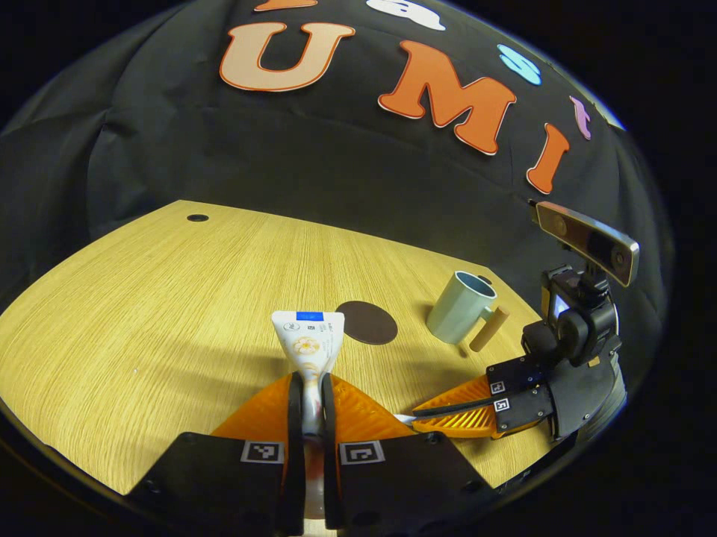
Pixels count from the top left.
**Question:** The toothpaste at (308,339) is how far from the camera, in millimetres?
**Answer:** It's 126 mm away.

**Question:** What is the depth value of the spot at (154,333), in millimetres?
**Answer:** It's about 207 mm away.

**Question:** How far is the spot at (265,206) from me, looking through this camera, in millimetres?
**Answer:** That's 686 mm.

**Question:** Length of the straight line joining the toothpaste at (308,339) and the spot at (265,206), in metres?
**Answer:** roughly 0.675 m

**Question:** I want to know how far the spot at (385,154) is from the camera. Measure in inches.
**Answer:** 24.8 in from the camera.

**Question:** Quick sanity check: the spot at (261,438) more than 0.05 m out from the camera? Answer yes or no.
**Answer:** yes

